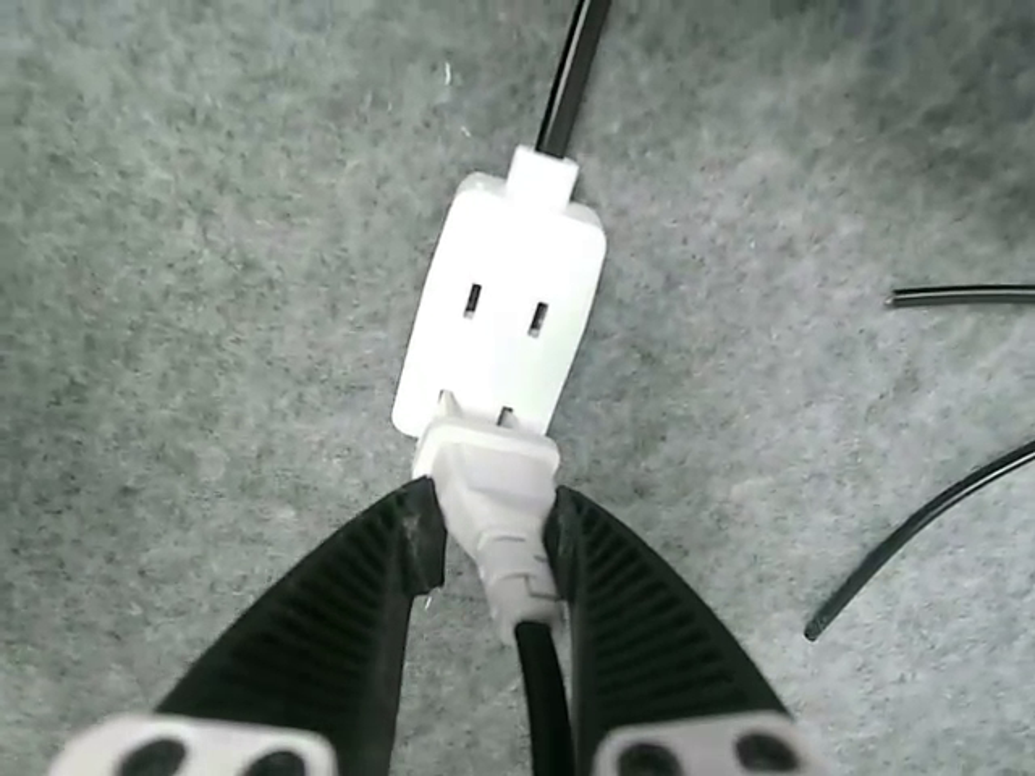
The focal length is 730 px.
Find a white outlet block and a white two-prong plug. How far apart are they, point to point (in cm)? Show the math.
White outlet block: pixel (508, 291), depth ≈ 12.7 cm
White two-prong plug: pixel (485, 477), depth ≈ 12.2 cm
Gap in the image plane ≈ 3.2 cm
Depth gap = 12.7 - 12.2 = 0.5 cm
Distance = √(gap in the image plane² + depth gap²) = √(3.2² + 0.5²) = 3.2 cm
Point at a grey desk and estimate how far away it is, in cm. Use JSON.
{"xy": [196, 243], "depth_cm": 13.1}
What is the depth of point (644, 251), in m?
0.133
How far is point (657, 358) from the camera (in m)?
0.143
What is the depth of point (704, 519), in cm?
16.1
